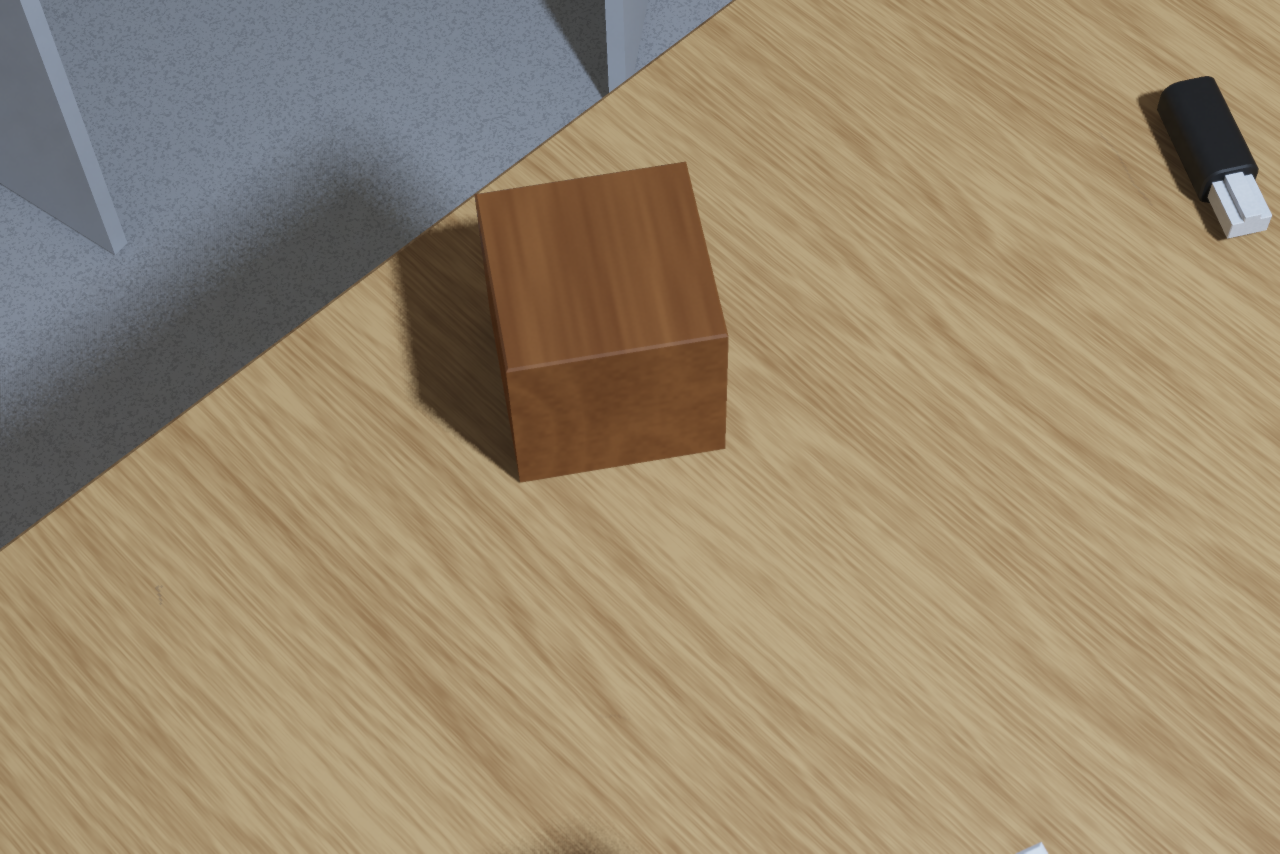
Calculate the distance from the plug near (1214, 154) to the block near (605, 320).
It comes to 189 mm.
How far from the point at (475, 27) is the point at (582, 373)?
They're about 1356 mm apart.
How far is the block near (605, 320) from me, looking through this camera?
541 mm or so.
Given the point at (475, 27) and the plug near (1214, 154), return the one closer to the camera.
That's the plug near (1214, 154).
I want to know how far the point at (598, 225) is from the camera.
That's 556 mm.
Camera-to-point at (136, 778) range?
I'd say 540 mm.
